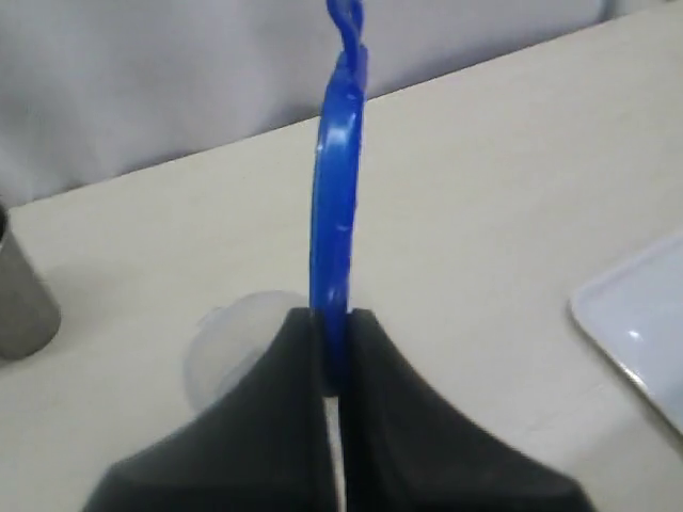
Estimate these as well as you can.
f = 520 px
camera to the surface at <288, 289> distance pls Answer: about 475 mm
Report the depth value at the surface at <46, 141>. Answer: about 537 mm
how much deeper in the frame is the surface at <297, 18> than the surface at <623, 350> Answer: about 144 mm
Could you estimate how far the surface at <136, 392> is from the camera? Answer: about 414 mm
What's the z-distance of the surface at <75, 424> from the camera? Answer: about 398 mm
